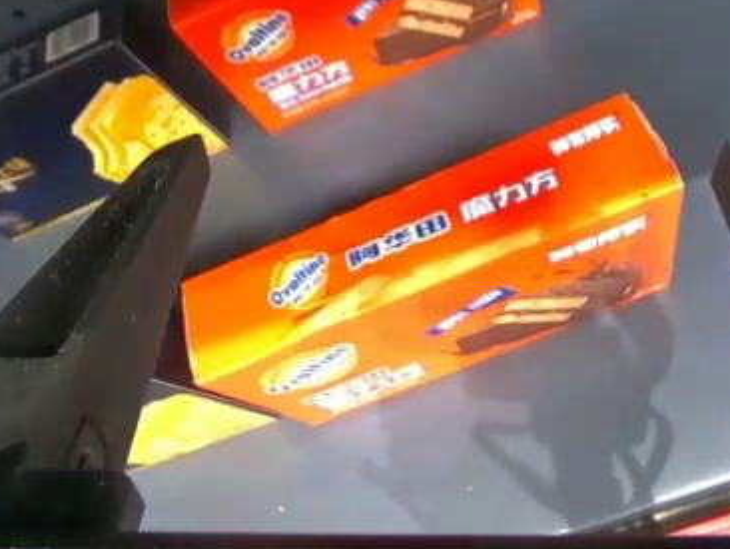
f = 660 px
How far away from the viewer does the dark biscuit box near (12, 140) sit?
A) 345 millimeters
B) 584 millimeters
A) 345 millimeters
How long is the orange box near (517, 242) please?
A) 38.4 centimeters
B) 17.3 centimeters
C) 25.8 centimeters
B) 17.3 centimeters
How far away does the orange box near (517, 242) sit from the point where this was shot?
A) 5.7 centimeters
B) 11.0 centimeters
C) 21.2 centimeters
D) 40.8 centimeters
C) 21.2 centimeters
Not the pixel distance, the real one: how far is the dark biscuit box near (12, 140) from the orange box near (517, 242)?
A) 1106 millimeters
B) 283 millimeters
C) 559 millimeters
B) 283 millimeters
